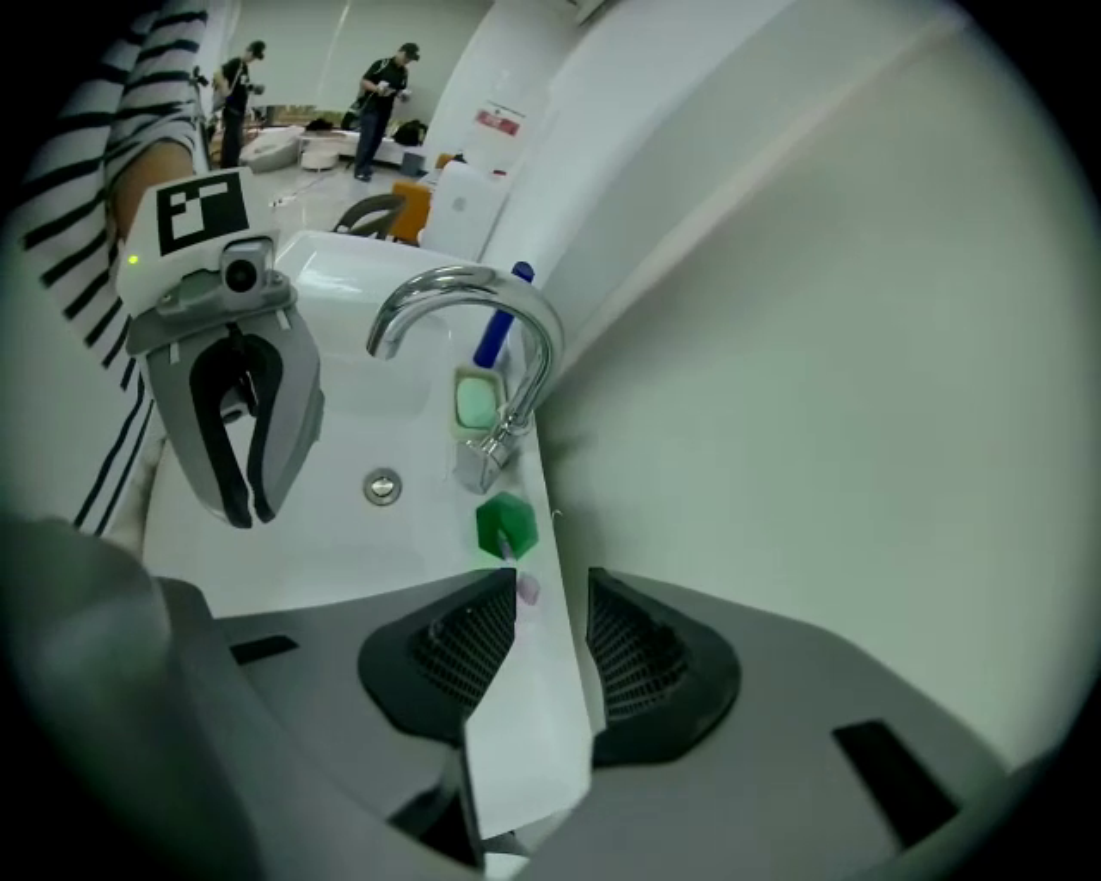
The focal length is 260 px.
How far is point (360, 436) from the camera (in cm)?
40.7
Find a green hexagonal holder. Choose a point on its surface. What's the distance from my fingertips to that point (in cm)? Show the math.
Where the fingertips would meet: at (536, 562), depth ≈ 10.7 cm
Green hexagonal holder: at (506, 525), depth ≈ 24.7 cm
Ahead = object depth − fingertip depth = 24.7 − 10.7 = 14.0 cm
Right of the fingertips ≈ -3.8 cm
Down from the fingertips ≈ 3.1 cm
Total distance = √(ahead² + right² + down²) = √(14.0² + (-3.8)² + 3.1²) = 14.8 cm
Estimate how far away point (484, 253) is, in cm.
108.7
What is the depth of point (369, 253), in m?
0.407
